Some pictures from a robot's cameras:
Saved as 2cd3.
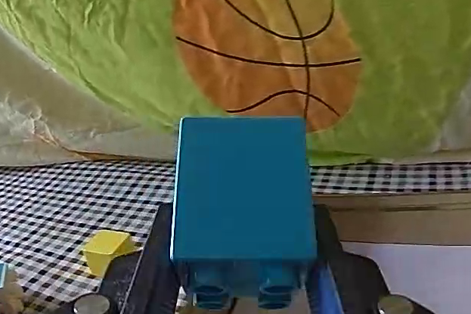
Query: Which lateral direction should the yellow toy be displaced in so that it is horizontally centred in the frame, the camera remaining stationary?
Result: right
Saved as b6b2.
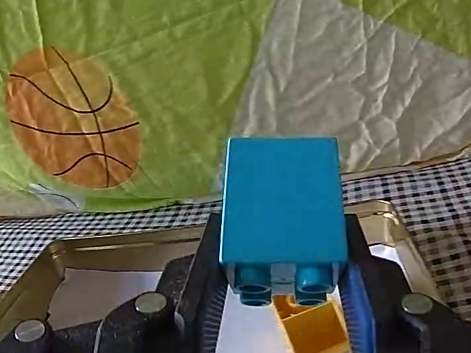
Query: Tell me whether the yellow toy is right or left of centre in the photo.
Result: right
